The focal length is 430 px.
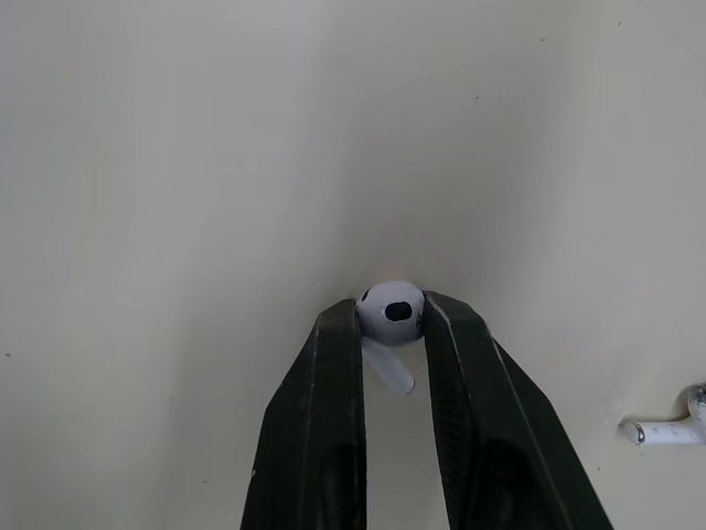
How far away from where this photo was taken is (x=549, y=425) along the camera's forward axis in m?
0.06

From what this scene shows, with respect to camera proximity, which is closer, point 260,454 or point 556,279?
point 260,454

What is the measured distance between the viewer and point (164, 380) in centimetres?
9.9

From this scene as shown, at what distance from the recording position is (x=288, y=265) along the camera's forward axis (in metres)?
0.09

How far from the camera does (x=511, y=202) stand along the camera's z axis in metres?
0.10

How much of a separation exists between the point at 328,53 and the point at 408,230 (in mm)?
39

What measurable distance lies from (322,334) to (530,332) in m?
0.06

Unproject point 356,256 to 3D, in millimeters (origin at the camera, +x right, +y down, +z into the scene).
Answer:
(0, -2, 95)

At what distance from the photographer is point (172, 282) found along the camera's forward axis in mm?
92

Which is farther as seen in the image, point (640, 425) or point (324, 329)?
point (640, 425)

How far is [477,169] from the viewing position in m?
0.09

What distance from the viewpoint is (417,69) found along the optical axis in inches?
3.33

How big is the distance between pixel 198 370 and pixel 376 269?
47 millimetres

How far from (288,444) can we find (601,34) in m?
0.10

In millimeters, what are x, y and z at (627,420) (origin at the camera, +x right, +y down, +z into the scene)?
(75, 42, 118)

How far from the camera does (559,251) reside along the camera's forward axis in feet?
0.33

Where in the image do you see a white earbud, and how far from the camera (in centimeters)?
[392,313], 9.5 centimeters
